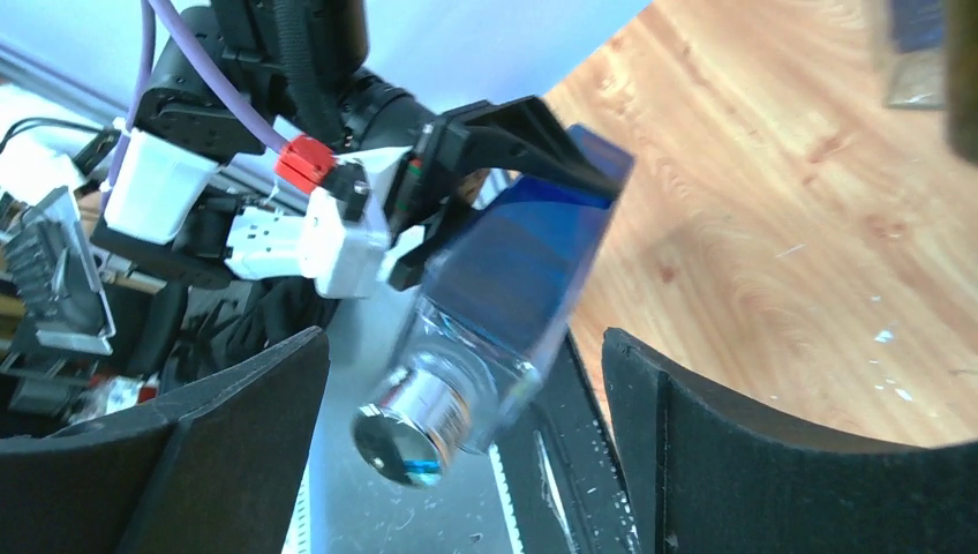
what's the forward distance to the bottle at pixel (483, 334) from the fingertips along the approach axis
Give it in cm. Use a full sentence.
Moving straight along its axis, the tool tip reaches the level of the bottle at pixel (483, 334) after 1.9 cm.
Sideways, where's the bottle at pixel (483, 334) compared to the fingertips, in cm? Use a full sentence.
The arm's lateral step to align the jaws with the bottle at pixel (483, 334) is 0.6 cm right.
